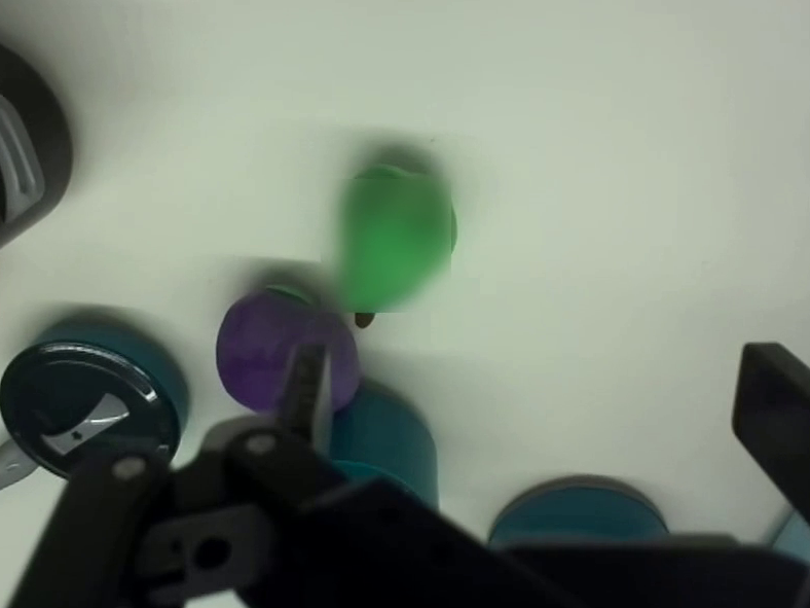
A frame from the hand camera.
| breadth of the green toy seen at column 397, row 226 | 5.8 centimeters. |
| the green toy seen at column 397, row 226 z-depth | 36.7 centimeters. |
